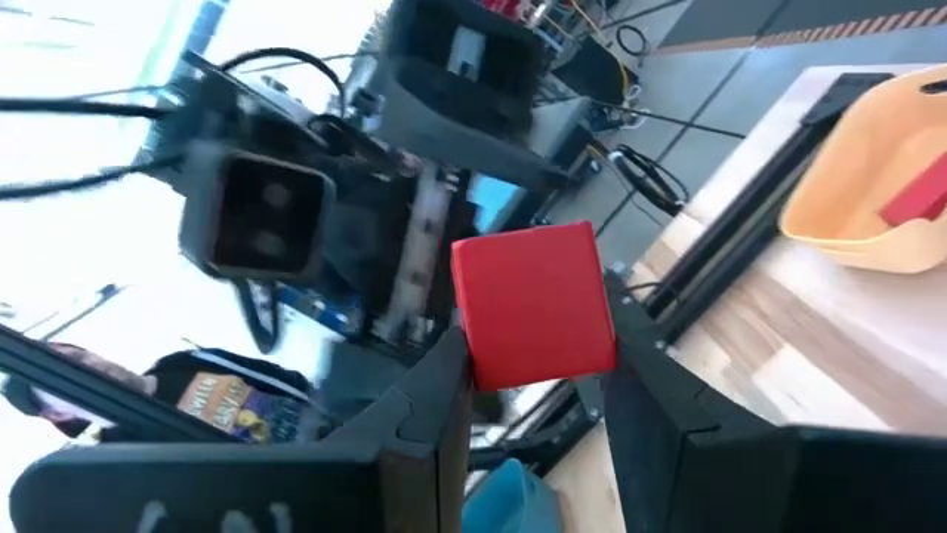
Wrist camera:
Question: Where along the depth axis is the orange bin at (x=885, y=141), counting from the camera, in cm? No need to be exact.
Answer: 41 cm.

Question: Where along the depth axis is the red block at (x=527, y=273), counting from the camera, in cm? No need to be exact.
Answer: 10 cm.

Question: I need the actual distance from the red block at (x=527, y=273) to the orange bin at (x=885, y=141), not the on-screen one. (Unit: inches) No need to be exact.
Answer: 19 in.

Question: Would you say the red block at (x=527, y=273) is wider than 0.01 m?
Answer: Yep.

